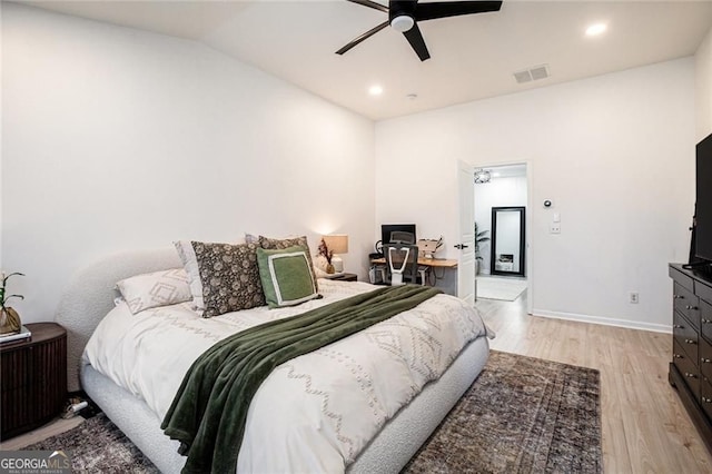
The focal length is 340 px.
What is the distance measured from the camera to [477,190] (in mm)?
8539

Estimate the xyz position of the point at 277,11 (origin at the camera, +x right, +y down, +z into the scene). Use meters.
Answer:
(-0.63, -1.80, 2.68)

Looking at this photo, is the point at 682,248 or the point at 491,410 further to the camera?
the point at 682,248

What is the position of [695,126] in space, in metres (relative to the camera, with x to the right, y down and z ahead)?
(3.58, -1.17, 3.53)

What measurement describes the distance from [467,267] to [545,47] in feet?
9.45

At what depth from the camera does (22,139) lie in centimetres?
221

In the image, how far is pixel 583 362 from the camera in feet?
9.79

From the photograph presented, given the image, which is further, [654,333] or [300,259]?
[654,333]

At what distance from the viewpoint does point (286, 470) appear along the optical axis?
108 centimetres

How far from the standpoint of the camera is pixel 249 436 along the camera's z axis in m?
1.20

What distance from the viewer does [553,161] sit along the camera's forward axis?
14.2 feet

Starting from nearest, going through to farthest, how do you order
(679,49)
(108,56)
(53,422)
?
(53,422)
(108,56)
(679,49)

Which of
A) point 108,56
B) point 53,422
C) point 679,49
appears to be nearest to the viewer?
point 53,422

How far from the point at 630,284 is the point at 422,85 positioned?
135 inches

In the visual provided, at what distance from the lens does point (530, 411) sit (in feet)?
7.18

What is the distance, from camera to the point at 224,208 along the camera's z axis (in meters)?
3.36

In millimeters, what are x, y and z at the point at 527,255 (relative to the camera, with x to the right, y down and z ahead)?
(2339, 250, 4562)

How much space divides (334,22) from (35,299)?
3.06 meters

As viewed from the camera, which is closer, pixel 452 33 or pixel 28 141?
pixel 28 141

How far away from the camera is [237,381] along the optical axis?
130 centimetres

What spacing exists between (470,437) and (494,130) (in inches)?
160

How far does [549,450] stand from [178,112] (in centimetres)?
366

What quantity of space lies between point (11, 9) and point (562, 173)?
5.35 metres
